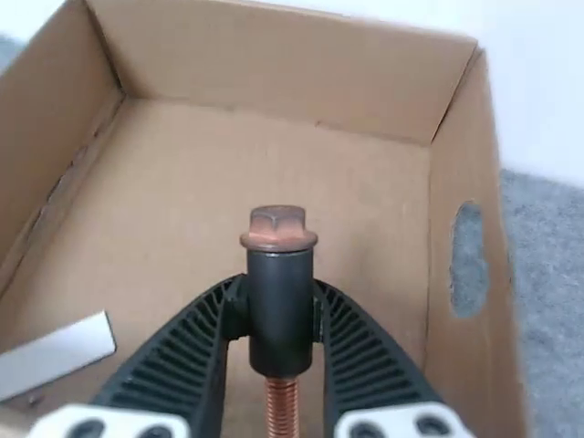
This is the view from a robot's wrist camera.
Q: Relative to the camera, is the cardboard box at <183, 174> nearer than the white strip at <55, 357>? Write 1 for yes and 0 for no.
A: 0
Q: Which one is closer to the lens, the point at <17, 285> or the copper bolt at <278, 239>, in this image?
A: the copper bolt at <278, 239>
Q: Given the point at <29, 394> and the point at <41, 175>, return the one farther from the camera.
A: the point at <41, 175>
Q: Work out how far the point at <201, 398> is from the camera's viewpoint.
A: 0.082 m
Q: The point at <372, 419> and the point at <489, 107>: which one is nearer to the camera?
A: the point at <372, 419>
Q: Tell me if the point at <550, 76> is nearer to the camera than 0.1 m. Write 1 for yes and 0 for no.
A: 0
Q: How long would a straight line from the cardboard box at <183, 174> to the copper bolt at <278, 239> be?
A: 0.126 m
